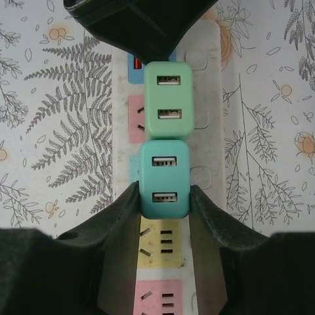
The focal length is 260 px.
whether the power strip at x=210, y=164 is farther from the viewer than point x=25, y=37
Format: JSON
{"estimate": false}
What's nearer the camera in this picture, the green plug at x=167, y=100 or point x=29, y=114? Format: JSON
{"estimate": "green plug at x=167, y=100"}
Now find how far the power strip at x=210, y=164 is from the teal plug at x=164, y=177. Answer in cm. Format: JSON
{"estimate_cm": 5.8}
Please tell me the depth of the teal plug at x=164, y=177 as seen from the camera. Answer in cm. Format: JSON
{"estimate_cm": 12.9}
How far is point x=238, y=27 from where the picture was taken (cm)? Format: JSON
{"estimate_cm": 21.3}
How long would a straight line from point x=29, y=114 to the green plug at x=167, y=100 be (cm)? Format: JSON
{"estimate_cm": 13.3}
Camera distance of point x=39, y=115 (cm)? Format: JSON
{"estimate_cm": 21.0}
